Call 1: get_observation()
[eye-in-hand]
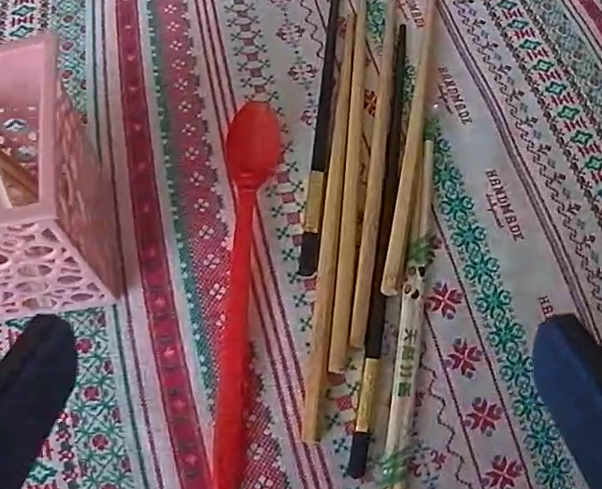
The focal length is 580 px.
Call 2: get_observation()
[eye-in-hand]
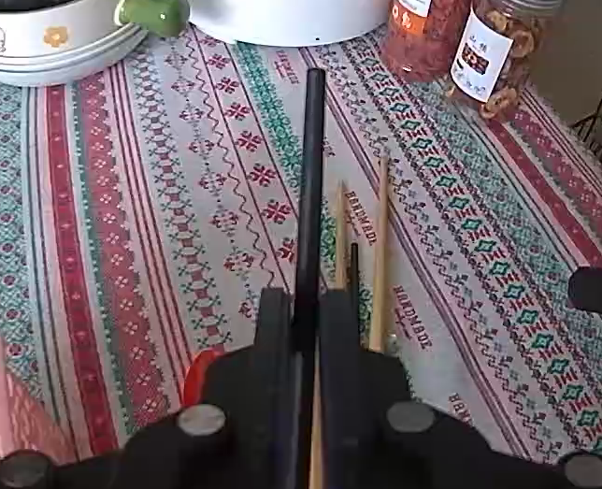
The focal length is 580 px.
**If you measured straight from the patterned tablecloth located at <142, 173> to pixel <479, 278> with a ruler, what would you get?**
~0.214 metres

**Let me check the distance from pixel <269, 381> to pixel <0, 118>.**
~0.346 metres

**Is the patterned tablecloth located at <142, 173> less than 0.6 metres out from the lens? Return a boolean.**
true

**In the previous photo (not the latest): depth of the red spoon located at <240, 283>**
~0.250 metres

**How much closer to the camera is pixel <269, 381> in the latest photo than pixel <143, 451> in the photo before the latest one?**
0.130 metres

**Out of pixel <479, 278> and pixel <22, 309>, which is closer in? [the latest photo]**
pixel <22, 309>

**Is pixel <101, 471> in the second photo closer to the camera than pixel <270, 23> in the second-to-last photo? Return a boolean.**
true

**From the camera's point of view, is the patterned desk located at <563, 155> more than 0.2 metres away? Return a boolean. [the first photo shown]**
true

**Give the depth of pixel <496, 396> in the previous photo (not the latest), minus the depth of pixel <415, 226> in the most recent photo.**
-0.107 metres

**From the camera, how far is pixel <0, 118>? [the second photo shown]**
~0.354 metres

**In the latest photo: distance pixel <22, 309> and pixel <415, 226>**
~0.233 metres

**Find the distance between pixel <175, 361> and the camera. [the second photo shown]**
~0.282 metres

